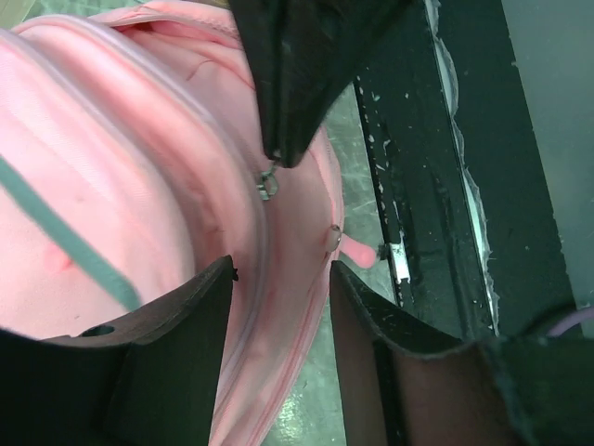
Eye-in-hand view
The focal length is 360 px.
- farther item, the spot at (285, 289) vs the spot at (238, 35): spot at (285, 289)
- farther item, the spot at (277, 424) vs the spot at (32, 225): spot at (277, 424)
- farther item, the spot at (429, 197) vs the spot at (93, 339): spot at (429, 197)
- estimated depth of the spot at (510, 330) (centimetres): 25
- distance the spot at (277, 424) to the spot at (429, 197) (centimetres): 20
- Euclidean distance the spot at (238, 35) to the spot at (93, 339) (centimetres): 9
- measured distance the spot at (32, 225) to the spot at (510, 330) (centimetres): 30
